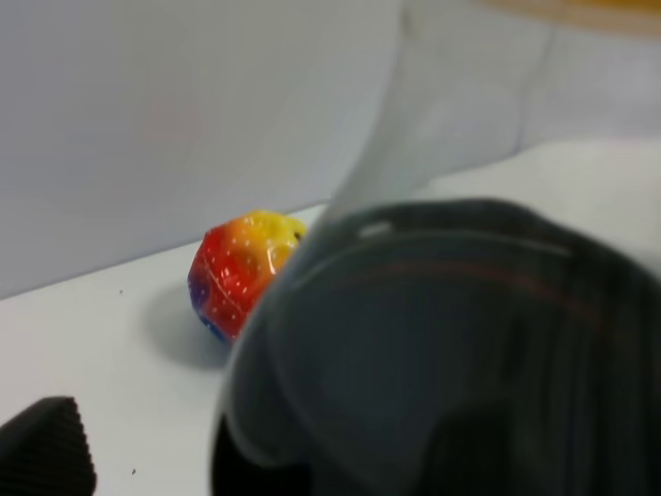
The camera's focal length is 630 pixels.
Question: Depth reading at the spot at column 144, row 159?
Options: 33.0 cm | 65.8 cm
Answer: 33.0 cm

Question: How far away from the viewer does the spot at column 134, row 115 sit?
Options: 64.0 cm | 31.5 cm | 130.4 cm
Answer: 31.5 cm

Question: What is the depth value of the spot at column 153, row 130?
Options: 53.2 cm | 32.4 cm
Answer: 32.4 cm

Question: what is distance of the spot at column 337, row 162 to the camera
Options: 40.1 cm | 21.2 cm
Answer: 40.1 cm

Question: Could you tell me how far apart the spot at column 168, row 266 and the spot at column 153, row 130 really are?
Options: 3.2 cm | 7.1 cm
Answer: 7.1 cm

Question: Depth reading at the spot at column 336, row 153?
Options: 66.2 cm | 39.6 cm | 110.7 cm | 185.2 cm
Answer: 39.6 cm

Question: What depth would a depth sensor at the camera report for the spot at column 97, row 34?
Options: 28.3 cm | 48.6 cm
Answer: 28.3 cm

